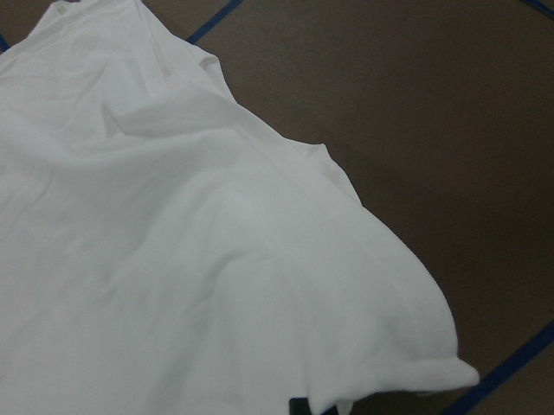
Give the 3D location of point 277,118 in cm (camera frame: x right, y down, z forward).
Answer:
(-0.1, -7.8, 35.5)

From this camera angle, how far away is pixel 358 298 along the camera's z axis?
250 millimetres

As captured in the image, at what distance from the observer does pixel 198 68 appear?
371mm

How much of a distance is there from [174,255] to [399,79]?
0.236 m

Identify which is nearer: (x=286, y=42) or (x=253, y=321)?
(x=253, y=321)

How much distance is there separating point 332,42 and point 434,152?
0.136 metres

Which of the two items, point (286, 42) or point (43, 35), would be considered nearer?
point (286, 42)

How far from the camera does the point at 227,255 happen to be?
11.27 inches

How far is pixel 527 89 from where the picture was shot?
316mm

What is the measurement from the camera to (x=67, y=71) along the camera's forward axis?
40.3 cm

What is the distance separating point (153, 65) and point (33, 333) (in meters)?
0.258

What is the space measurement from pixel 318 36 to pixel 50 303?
0.325 metres

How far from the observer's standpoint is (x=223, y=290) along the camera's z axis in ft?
0.913

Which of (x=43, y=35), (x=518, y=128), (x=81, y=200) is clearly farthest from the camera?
(x=43, y=35)

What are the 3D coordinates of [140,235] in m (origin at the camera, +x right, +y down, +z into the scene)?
(-0.110, 0.024, 0.319)

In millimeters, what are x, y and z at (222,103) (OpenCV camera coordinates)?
(-49, -91, 353)

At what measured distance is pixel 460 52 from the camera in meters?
0.334

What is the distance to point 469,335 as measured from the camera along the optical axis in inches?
11.19

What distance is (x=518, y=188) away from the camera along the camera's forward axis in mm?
300

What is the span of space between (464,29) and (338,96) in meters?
0.119

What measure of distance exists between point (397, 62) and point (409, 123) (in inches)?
2.25

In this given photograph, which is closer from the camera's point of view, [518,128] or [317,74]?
[518,128]

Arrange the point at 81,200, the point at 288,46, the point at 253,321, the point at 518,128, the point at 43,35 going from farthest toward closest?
the point at 43,35 > the point at 288,46 > the point at 81,200 > the point at 518,128 > the point at 253,321
